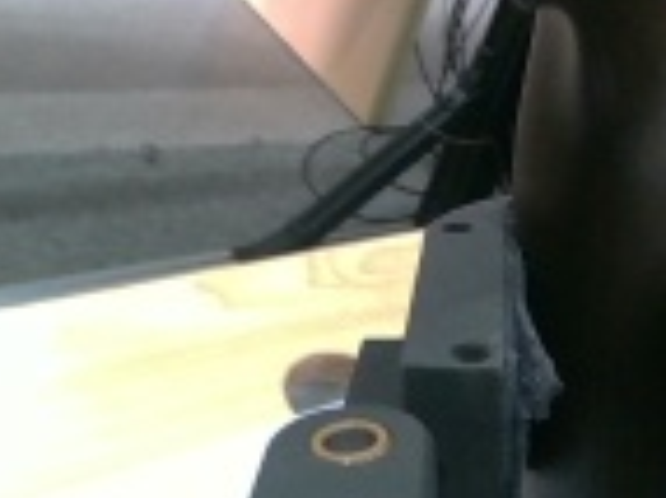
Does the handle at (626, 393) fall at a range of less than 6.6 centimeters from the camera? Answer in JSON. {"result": false}
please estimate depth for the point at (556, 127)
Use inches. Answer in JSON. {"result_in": 3.7}
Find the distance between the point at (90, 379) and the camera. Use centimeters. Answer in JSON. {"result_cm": 39.2}
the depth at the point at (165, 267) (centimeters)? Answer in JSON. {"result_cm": 155.1}
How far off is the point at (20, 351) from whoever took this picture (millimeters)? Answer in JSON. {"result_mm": 395}
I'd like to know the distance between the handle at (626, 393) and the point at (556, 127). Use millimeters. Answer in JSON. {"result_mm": 26}
